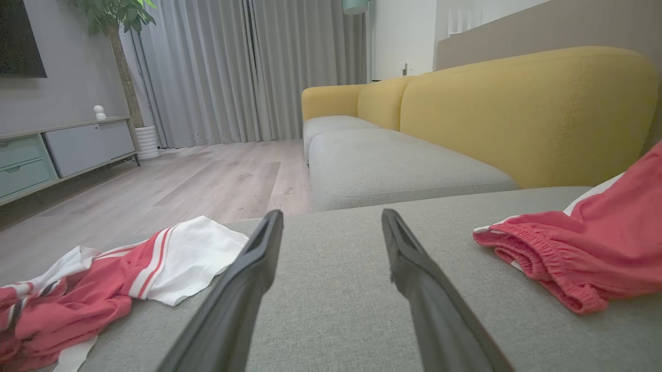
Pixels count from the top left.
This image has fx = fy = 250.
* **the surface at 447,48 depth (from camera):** 1590 millimetres.
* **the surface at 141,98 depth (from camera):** 3208 millimetres.
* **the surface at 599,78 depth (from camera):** 567 millimetres.
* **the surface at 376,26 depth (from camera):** 2874 millimetres.
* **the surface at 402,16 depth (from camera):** 2158 millimetres.
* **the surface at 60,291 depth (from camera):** 231 millimetres.
